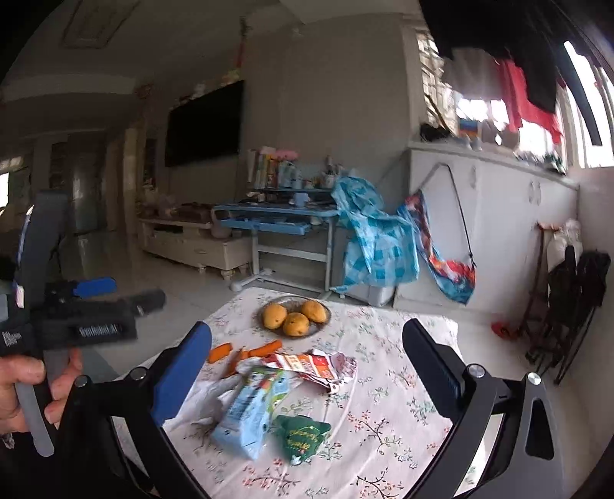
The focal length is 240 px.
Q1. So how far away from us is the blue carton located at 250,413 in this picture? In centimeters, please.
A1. about 20.1 centimeters

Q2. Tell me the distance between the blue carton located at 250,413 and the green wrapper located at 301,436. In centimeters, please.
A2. about 6.2 centimeters

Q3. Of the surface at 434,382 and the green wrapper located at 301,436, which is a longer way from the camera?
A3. the green wrapper located at 301,436

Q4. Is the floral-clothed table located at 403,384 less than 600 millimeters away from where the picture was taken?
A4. yes

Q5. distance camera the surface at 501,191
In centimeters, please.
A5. about 91.2 centimeters

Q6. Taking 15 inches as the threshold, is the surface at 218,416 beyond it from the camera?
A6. no

